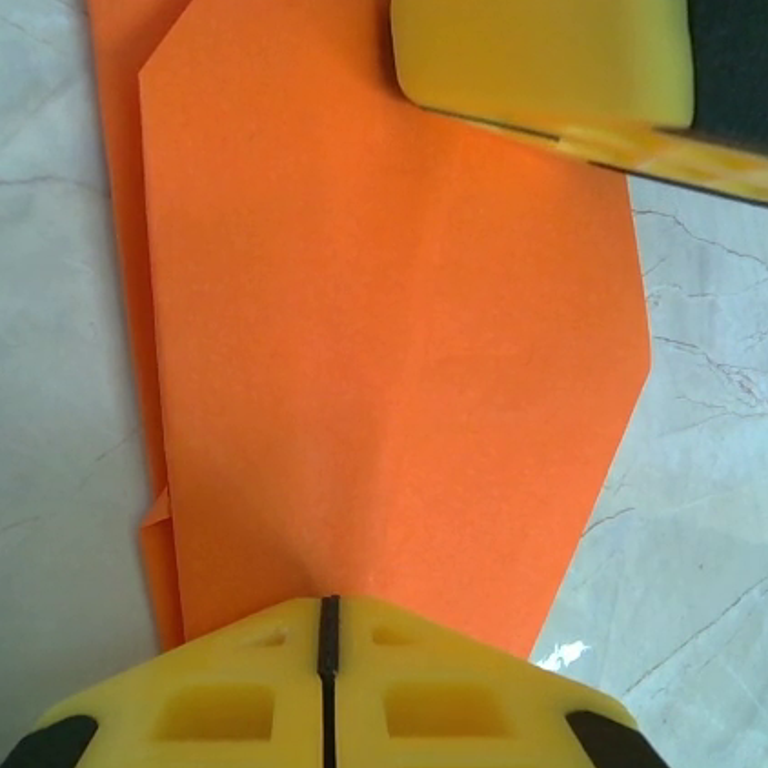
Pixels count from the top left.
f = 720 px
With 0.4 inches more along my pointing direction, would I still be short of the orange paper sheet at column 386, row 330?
Yes.
